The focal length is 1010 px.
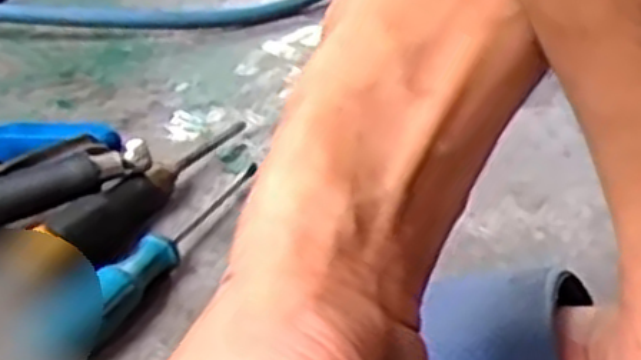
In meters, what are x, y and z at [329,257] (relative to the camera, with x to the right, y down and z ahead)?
(0.002, 0.018, 0.238)

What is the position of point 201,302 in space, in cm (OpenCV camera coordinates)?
(-6.1, 6.2, 50.9)

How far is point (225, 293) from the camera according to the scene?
0.23 meters

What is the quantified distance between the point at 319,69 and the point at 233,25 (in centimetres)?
56.0

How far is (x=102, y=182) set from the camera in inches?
21.44

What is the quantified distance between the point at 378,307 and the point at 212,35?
0.59 m

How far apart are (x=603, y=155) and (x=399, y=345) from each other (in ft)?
0.32

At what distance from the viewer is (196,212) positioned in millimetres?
569

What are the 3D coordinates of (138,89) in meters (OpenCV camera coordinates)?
(-0.127, -0.063, 0.706)

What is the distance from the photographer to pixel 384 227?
10.01 inches

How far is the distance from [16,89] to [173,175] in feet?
0.61

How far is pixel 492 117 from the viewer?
302 millimetres

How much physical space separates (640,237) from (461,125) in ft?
0.24

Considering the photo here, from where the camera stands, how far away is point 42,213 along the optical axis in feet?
1.72

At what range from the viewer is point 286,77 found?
2.430ft

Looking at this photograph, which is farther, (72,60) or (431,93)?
(72,60)

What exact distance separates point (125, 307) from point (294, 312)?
0.902 feet

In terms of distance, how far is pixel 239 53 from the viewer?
0.78 m

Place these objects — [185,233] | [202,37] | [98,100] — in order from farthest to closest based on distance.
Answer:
1. [202,37]
2. [98,100]
3. [185,233]

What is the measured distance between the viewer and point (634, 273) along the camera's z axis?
322 millimetres

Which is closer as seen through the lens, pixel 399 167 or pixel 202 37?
pixel 399 167

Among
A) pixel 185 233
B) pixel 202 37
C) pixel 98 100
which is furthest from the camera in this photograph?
pixel 202 37

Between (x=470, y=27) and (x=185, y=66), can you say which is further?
(x=185, y=66)
